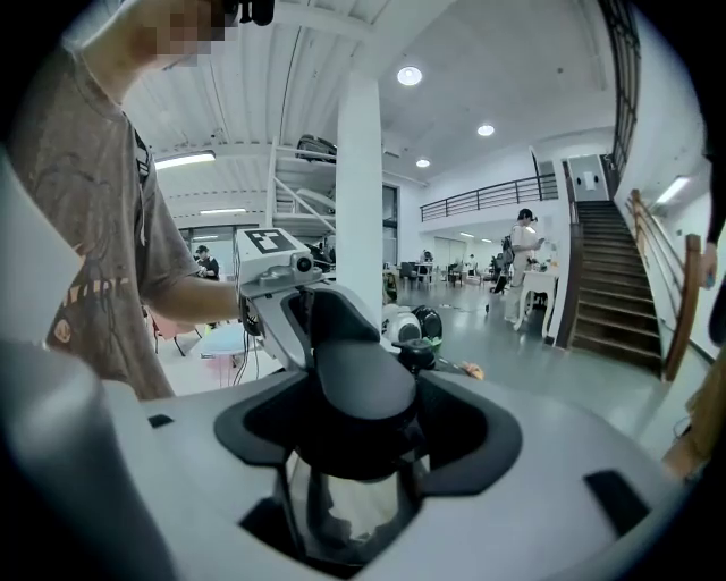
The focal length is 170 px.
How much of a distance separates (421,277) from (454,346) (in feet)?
12.04

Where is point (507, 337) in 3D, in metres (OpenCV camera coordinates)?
(1.686, 0.591, 1.601)

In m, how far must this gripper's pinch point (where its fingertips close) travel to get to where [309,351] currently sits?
0.03

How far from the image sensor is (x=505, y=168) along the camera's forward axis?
4.00 m

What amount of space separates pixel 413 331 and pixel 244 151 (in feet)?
10.26

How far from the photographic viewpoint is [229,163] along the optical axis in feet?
6.91

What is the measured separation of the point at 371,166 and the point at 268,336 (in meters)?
1.20

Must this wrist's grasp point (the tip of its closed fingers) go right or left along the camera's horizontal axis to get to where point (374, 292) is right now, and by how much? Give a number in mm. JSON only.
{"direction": "right", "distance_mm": 84}

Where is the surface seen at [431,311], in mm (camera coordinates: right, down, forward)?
(623, 223, 1483)

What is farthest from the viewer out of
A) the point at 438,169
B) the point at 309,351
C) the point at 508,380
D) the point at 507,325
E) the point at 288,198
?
the point at 438,169

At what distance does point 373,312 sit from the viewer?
1.12 m

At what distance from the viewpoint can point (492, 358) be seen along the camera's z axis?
1.28m

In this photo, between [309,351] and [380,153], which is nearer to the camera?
[309,351]

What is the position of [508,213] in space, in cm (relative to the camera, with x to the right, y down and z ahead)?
(463.6, -232.7, 421.8)

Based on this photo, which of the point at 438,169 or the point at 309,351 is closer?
the point at 309,351

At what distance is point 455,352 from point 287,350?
68.72 inches

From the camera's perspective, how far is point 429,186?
264.95 inches

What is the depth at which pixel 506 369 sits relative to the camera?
1091 millimetres

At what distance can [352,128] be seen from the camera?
89.4cm

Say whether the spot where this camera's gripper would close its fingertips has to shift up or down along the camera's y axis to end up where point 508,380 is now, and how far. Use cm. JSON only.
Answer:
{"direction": "down", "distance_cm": 65.6}

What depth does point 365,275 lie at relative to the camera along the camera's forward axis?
42.06 inches

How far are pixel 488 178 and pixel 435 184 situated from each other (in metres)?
2.36

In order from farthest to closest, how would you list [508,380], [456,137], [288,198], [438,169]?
1. [438,169]
2. [456,137]
3. [288,198]
4. [508,380]

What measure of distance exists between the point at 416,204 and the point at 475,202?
2414 mm

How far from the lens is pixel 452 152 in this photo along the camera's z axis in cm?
488.6

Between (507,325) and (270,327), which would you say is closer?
(270,327)

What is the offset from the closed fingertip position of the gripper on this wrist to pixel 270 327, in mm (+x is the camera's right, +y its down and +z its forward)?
(-67, -20, 19)
